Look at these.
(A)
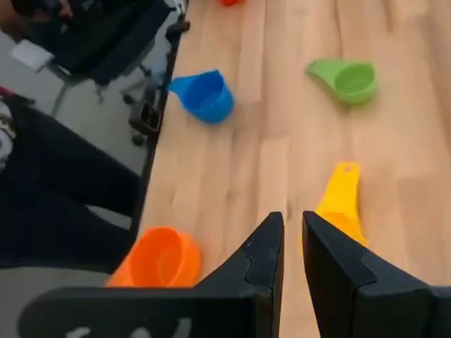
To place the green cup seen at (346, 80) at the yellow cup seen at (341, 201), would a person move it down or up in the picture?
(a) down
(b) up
(a) down
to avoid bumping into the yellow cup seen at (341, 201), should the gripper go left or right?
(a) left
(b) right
(a) left
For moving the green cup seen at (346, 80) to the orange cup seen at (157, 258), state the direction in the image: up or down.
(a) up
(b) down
(b) down
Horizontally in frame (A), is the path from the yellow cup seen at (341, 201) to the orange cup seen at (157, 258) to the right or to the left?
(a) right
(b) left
(b) left
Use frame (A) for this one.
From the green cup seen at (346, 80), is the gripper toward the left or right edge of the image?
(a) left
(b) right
(a) left
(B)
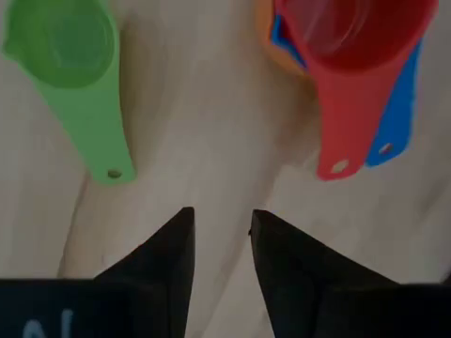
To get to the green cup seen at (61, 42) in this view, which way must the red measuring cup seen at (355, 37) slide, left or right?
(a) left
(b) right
(a) left
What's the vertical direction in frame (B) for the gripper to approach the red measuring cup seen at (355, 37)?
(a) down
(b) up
(b) up
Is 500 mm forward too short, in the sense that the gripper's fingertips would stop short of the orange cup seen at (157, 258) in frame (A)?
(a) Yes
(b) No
(b) No
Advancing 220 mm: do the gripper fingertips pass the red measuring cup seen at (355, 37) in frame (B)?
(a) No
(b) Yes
(b) Yes
